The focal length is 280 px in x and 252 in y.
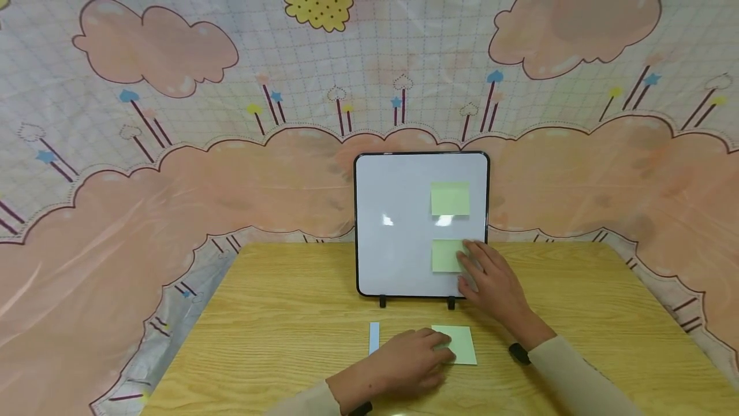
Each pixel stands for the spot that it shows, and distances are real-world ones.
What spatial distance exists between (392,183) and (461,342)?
37.1cm

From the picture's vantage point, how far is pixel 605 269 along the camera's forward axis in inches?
25.51

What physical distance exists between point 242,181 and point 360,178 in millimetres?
269

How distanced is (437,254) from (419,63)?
39.9cm

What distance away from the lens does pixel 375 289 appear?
612 mm

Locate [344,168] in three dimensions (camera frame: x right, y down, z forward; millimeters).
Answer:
(-71, -95, 596)

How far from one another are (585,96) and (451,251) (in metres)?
0.381

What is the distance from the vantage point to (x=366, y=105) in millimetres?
502

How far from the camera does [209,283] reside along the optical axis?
73.0cm

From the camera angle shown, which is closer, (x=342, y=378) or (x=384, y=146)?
(x=342, y=378)

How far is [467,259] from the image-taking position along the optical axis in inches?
21.58

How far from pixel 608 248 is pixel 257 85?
34.62 inches

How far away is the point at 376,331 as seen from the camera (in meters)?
0.565

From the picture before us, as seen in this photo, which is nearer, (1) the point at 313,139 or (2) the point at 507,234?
(1) the point at 313,139

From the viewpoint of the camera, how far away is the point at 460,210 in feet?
1.882

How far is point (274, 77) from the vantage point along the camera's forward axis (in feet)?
1.472

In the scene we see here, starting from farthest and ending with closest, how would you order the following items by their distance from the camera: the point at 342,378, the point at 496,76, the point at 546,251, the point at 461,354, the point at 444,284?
1. the point at 546,251
2. the point at 444,284
3. the point at 461,354
4. the point at 496,76
5. the point at 342,378

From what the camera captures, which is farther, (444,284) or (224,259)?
(224,259)

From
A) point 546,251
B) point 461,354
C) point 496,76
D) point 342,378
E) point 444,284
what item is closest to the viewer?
point 342,378

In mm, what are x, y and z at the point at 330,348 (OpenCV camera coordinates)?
(-92, 307, 548)

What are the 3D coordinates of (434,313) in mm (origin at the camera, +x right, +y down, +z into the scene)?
(124, 250, 593)

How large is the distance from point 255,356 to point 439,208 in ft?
1.600

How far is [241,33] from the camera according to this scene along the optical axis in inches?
15.92
